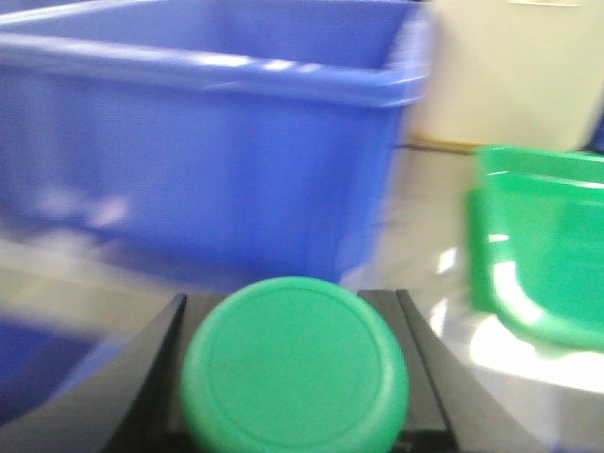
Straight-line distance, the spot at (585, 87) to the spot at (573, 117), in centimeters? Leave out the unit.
3.8

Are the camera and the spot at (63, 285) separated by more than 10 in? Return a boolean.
true

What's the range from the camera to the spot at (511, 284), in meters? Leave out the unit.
0.345

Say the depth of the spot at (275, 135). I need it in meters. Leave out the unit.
0.309

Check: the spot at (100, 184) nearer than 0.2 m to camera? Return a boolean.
false

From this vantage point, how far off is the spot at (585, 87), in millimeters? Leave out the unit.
561

